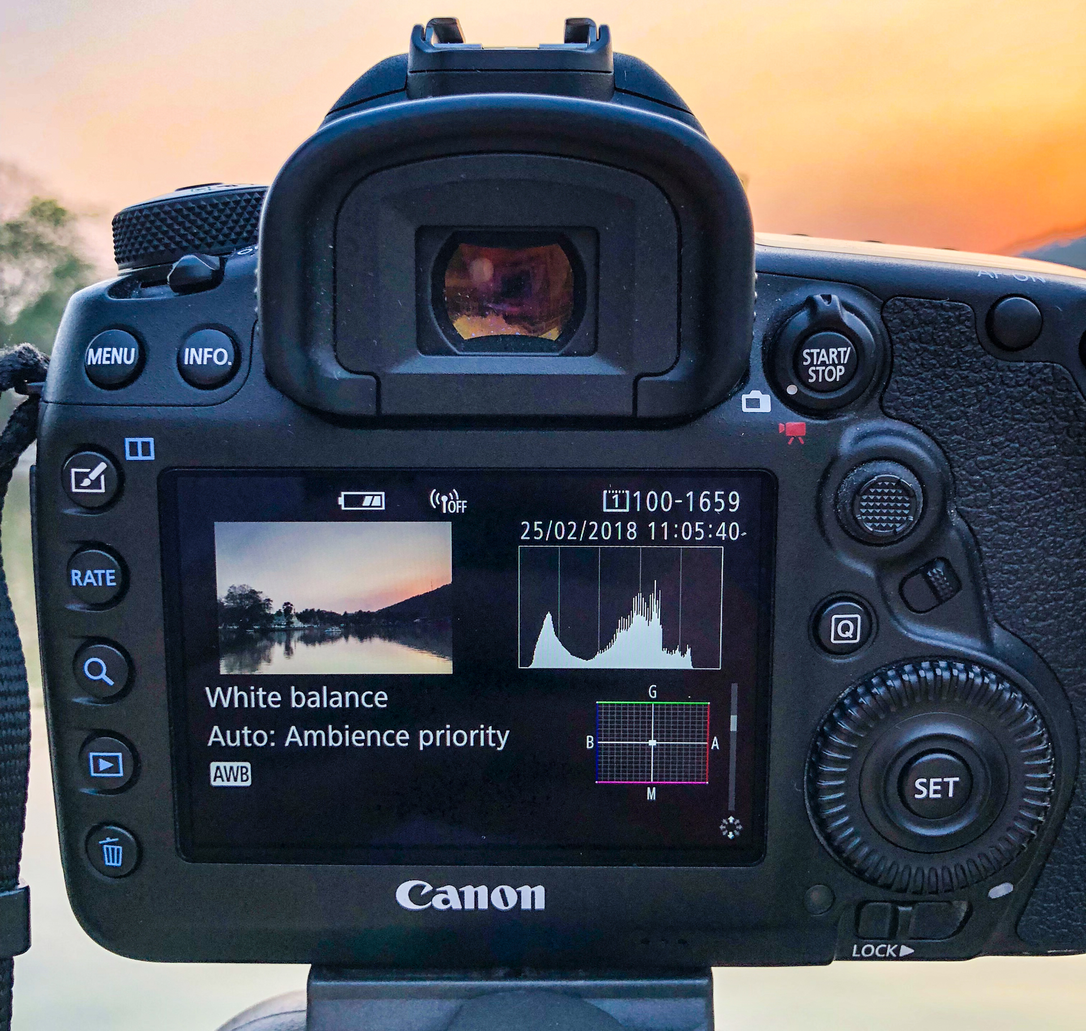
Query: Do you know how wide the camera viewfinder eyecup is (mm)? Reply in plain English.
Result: Measured across, the camera viewfinder eyecup comes to 55 mm.
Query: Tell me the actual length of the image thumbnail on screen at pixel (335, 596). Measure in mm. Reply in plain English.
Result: The estimated length of the image thumbnail on screen at pixel (335, 596) is 27 mm.
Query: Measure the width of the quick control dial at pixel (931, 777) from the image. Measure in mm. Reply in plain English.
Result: The breadth of the quick control dial at pixel (931, 777) is about 30 mm.
